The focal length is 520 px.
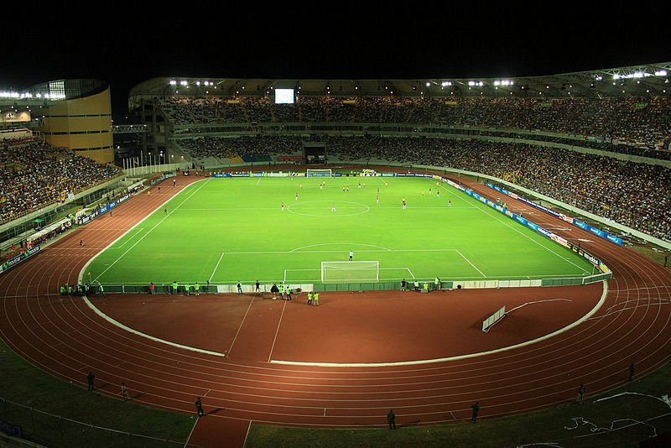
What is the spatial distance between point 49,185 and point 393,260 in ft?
118

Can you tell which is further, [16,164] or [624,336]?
[16,164]

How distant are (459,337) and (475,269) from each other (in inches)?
465

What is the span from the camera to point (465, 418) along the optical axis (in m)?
18.3

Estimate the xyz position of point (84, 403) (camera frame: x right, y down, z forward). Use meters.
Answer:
(-9.04, 6.45, 18.67)

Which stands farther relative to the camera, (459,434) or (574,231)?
(574,231)

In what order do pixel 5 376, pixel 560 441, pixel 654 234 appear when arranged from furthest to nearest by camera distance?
pixel 654 234
pixel 5 376
pixel 560 441

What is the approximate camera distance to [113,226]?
4759 centimetres

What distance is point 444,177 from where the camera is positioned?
78812mm

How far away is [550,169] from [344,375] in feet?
174

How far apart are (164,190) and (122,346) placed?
46285 millimetres

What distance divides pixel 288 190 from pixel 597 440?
56.8 metres

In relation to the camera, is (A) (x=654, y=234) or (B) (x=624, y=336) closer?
(B) (x=624, y=336)

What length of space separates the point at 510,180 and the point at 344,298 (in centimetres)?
4762

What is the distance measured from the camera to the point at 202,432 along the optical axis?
1723cm

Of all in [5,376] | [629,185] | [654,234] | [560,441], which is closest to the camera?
[560,441]

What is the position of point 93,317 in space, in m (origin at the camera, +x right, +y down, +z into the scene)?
(-12.67, 4.90, 27.16)

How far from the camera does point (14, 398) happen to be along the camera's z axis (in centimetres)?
1886

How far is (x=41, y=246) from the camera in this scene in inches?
1585

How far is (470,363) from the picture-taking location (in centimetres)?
2252

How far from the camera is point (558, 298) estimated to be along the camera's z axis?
30484 millimetres

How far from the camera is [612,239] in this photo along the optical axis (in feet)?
141

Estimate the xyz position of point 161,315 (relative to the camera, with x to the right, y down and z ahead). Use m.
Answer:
(-9.31, 4.87, 27.75)
